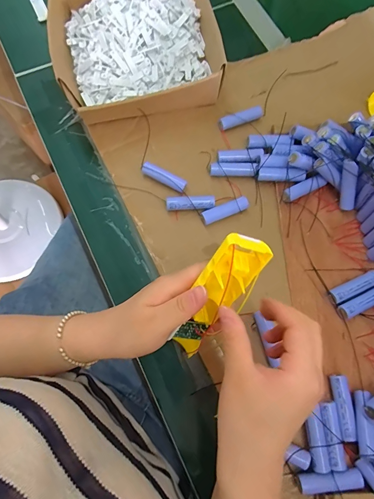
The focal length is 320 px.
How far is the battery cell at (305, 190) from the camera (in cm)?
43.8
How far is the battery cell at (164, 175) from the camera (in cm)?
44.7
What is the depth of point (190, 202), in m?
0.432
